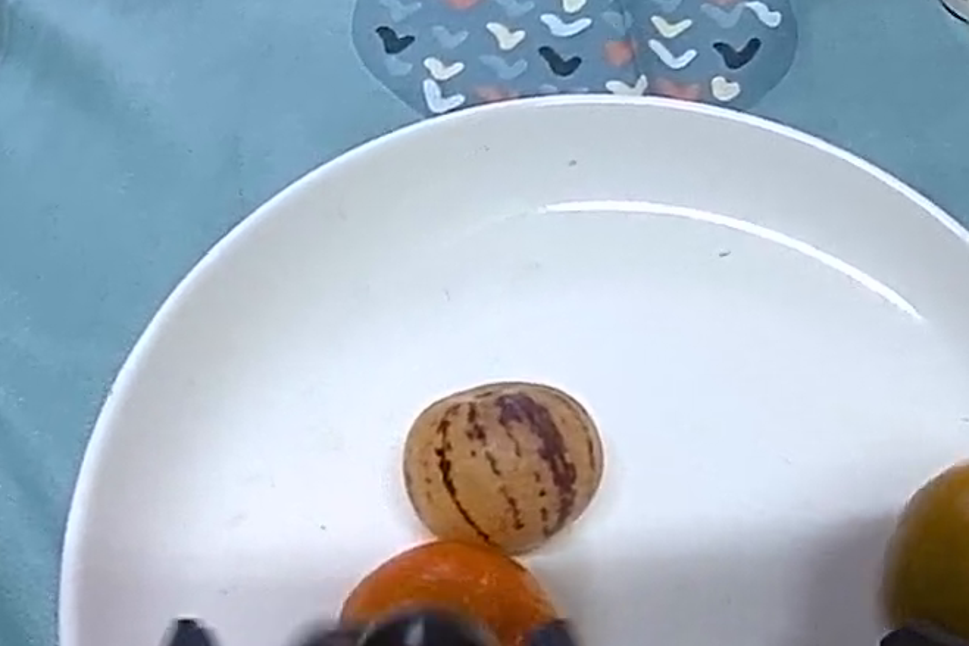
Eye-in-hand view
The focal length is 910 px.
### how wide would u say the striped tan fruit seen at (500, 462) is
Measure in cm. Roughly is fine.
4 cm

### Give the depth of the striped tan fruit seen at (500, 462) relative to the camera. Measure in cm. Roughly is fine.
17 cm

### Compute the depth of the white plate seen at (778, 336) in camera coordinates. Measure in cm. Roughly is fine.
23 cm

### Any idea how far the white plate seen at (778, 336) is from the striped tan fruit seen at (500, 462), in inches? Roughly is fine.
4 in

